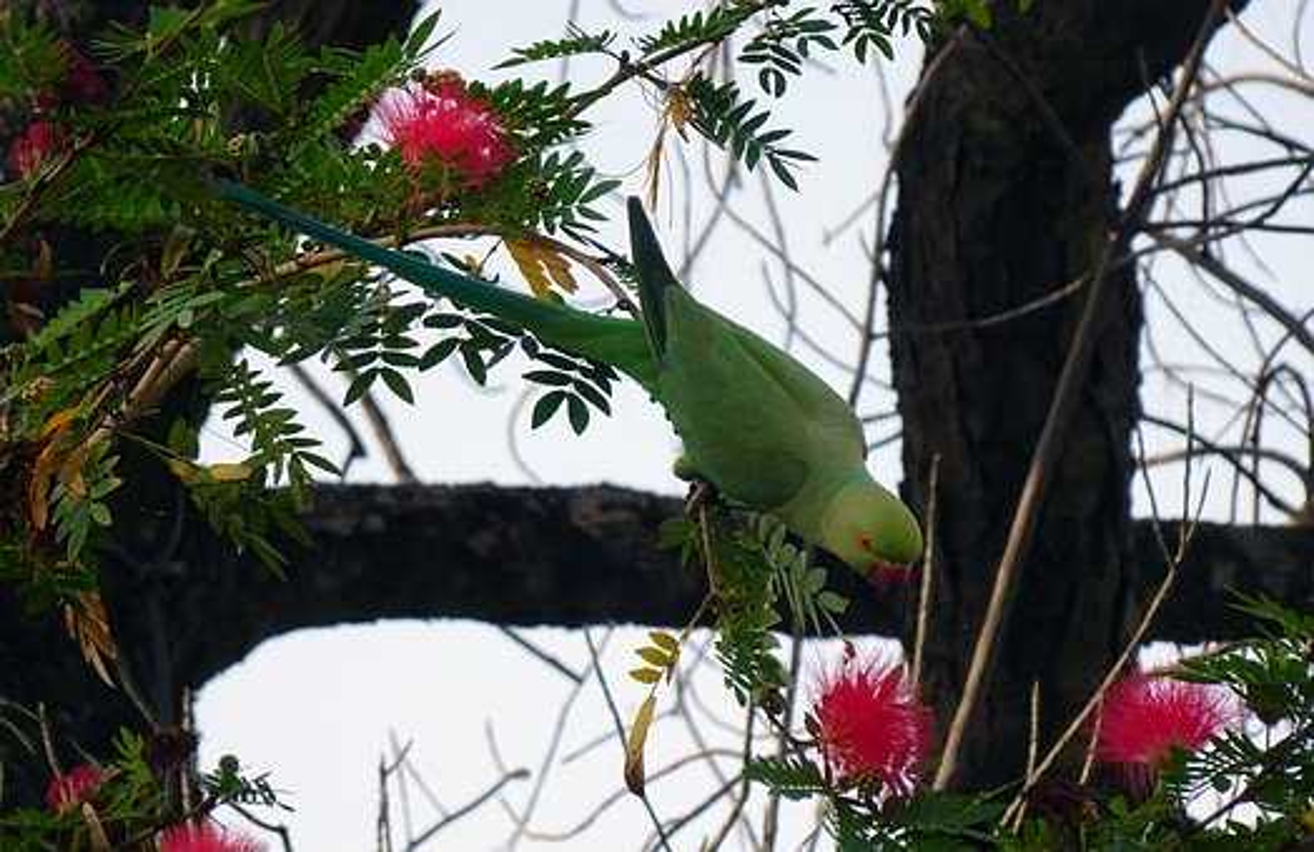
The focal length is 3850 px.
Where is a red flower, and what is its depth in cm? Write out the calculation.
Location: (871, 725)
Opposite edges: (841, 665), (906, 793)
Apparent span = √((906 − 841)² + (793 − 665)²) = 144 px
Actual span ≈ 6.5 cm
Distance from the camera = focal length × actual span / apparent span = 3850 × 6.5 / 144 = 173.8 cm
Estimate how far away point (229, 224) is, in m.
1.787
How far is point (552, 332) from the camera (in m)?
1.900
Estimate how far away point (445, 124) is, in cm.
182.1
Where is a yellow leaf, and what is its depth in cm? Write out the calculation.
Location: (638, 748)
Opposite edges: (633, 793), (650, 695)
Apparent span = √((650 − 633)² + (793 − 695)²) = 99 px
Actual span ≈ 4.8 cm
Distance from the camera = focal length × actual span / apparent span = 3850 × 4.8 / 99 = 186.7 cm
